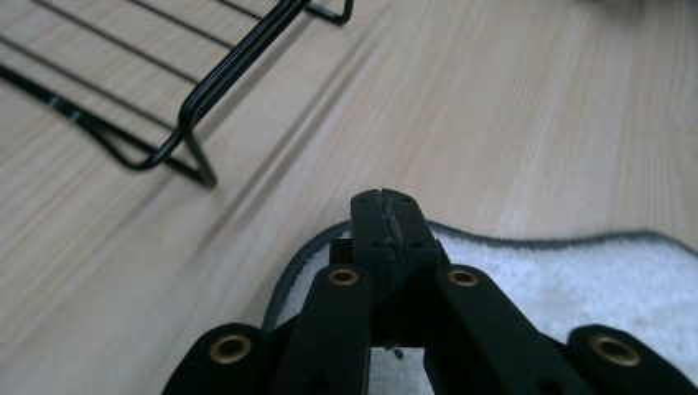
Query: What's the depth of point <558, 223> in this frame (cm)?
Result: 14 cm.
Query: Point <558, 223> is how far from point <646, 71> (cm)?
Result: 12 cm.
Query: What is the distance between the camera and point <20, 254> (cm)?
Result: 12 cm.
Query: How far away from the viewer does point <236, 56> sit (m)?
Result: 0.11 m.
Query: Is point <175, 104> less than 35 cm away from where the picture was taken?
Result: Yes.
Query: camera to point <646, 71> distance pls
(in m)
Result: 0.19 m.
